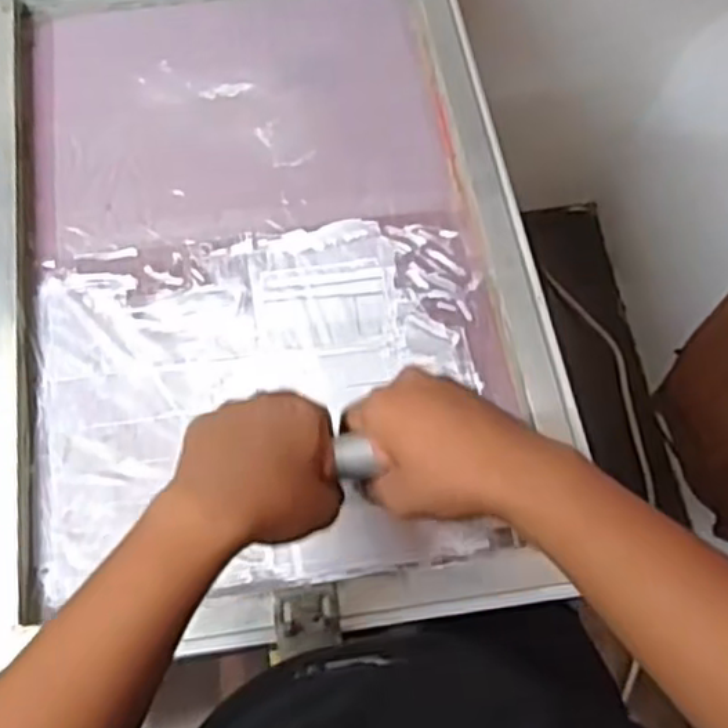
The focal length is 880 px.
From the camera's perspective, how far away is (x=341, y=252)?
764mm

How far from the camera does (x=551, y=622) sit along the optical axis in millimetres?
607

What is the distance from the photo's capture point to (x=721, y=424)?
1302 mm

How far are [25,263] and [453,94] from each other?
41.8 centimetres

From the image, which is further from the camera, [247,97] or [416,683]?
[247,97]

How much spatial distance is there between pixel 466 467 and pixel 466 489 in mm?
12

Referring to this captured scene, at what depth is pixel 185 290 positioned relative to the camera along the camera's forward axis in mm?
741

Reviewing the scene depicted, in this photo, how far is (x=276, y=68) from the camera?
838 millimetres

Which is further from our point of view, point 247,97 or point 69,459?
point 247,97

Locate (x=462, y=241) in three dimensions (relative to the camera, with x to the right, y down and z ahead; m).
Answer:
(0.083, -0.110, 0.777)

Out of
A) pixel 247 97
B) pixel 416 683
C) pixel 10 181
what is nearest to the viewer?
pixel 416 683

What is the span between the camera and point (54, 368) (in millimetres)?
709

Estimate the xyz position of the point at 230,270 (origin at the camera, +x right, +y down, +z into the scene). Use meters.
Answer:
(-0.118, -0.082, 0.748)

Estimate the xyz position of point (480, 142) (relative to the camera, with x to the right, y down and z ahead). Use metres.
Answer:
(0.102, -0.201, 0.794)

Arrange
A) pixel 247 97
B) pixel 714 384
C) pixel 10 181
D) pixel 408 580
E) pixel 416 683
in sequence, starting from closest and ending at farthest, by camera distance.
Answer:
1. pixel 416 683
2. pixel 408 580
3. pixel 10 181
4. pixel 247 97
5. pixel 714 384

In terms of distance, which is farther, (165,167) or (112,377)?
(165,167)

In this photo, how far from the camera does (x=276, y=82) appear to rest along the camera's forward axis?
32.77 inches

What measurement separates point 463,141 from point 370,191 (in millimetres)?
96

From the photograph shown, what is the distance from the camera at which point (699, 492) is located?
54.93 inches

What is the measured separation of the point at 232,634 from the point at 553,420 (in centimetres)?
28.8

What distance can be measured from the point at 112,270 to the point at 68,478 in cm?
18.6

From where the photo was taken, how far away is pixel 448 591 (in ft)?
2.120

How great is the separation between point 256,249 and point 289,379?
0.125 m
